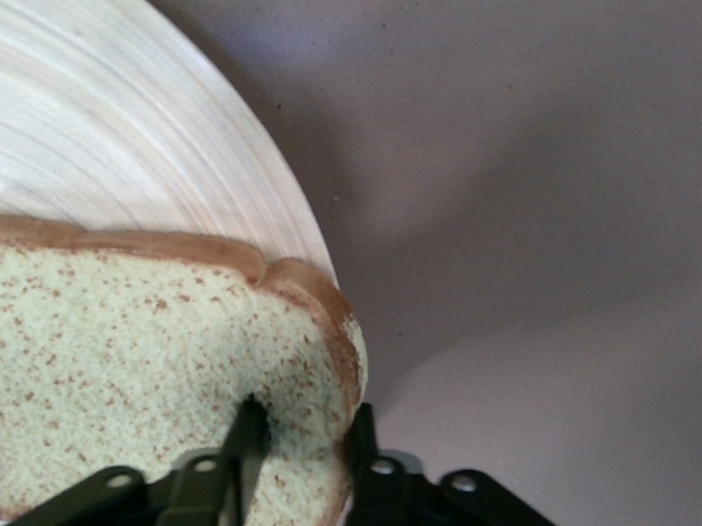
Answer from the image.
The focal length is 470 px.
Point to the bread, then give the depth in mm.
=> 131,355, 148 millimetres
Please report the distance between the lens and the plate located at 95,148. (Unit: mm)
=> 142 millimetres.
